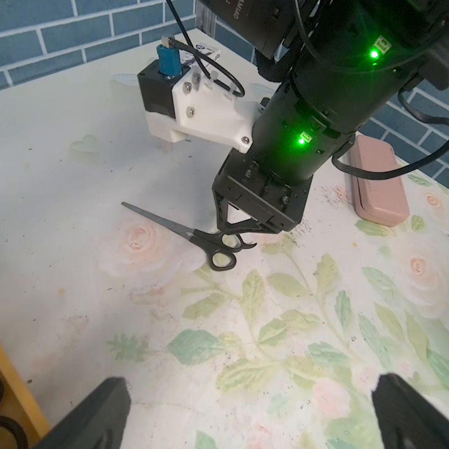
Does the pink case at (381, 203) appear on the left or right relative to the tool tip?
A) right
B) left
Answer:
A
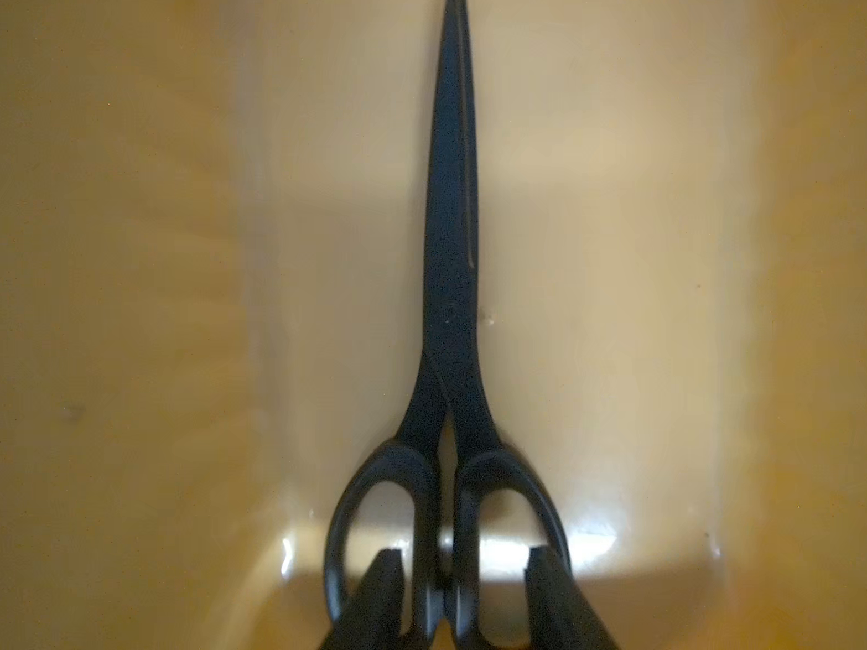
Does the black-handled scissors at (404, 462) appear on the left or right relative to the tool tip?
A) left
B) right
Answer:
A
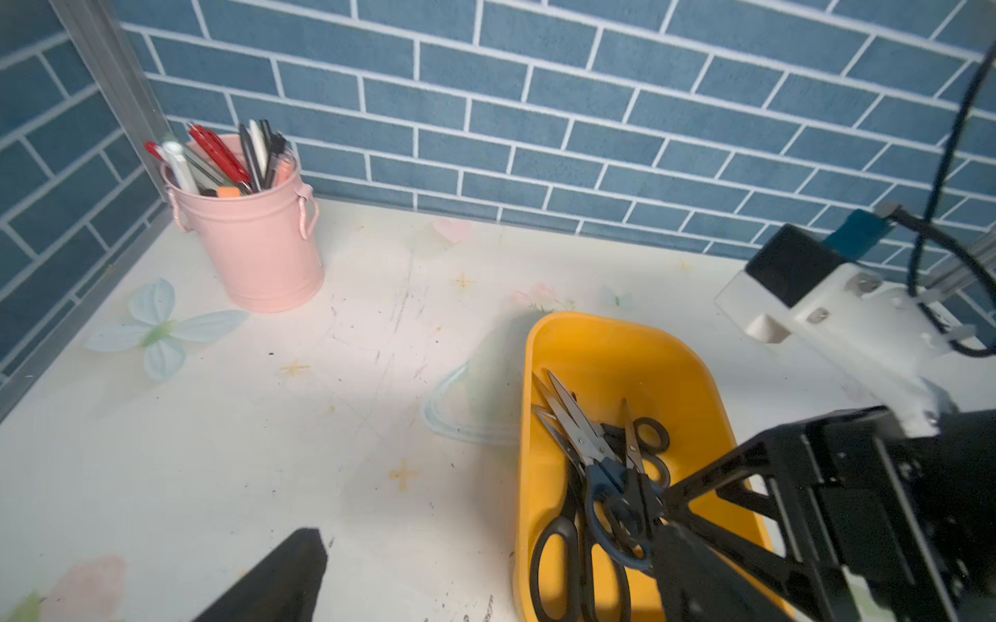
Does the pink pen cup at (253, 229) appear on the left or right relative to the tool tip?
A) left
B) right
Answer:
A
